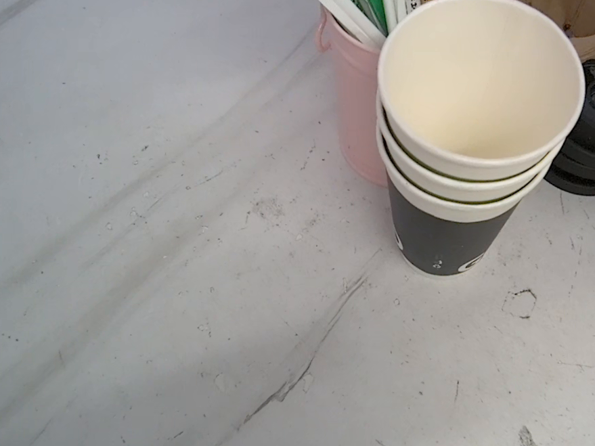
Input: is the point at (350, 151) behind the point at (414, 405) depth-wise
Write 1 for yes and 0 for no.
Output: 1
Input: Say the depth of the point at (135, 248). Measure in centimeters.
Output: 35.2
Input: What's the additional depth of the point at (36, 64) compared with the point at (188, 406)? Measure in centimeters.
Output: 16.6
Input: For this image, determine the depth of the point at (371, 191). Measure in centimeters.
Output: 34.3
